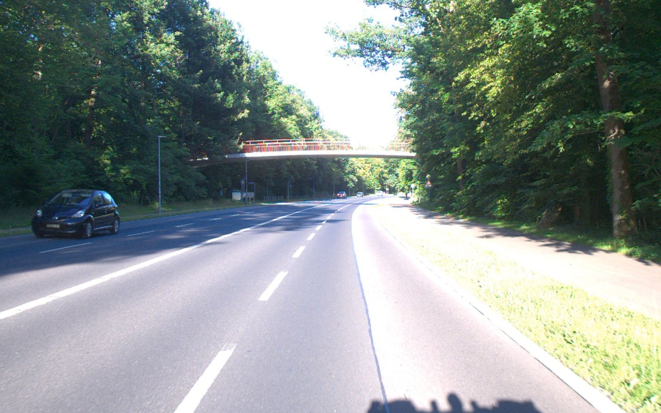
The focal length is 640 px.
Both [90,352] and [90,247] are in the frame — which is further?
[90,247]

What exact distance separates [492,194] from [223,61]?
3594 cm

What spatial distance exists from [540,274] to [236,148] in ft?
193

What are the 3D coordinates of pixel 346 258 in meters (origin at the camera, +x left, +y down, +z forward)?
(-0.38, 1.12, 14.55)

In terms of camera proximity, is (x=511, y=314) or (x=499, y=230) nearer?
(x=511, y=314)

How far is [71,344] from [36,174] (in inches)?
1267

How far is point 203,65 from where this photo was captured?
6666cm

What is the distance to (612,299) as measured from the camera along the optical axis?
27.4 feet

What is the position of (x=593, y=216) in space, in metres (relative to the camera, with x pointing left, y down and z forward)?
(-9.59, 0.33, 23.04)

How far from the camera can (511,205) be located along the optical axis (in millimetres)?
31934

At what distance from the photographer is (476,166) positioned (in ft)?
117

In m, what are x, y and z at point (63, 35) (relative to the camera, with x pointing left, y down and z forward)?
(10.85, -6.63, 26.27)

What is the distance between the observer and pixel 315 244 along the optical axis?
18347 millimetres

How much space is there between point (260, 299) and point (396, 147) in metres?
63.8

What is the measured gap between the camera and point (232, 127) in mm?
70044

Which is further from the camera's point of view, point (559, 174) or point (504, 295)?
point (559, 174)

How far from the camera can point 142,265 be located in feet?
41.7

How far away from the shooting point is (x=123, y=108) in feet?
149

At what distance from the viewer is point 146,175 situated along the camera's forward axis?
50.8m

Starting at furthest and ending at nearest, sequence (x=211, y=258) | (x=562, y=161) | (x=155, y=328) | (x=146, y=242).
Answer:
(x=562, y=161)
(x=146, y=242)
(x=211, y=258)
(x=155, y=328)

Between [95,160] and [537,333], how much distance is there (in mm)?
46005

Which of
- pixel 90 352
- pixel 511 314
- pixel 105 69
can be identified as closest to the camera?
pixel 90 352

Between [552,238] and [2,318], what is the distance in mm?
16914
